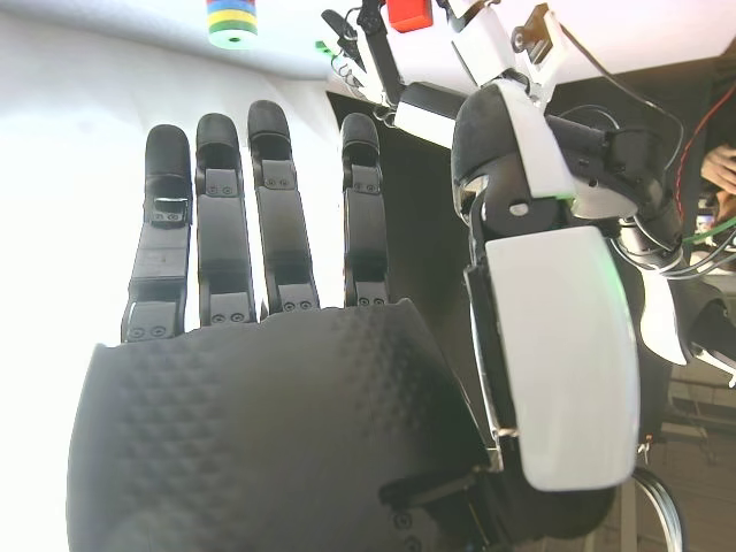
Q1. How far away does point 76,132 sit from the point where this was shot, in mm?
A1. 371 mm

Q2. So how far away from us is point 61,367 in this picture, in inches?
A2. 14.5 in

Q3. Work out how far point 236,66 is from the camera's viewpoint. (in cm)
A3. 51.6 cm

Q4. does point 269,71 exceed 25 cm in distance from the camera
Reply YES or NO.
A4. YES

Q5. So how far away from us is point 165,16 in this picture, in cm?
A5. 40.7 cm

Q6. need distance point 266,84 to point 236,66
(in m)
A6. 0.047 m

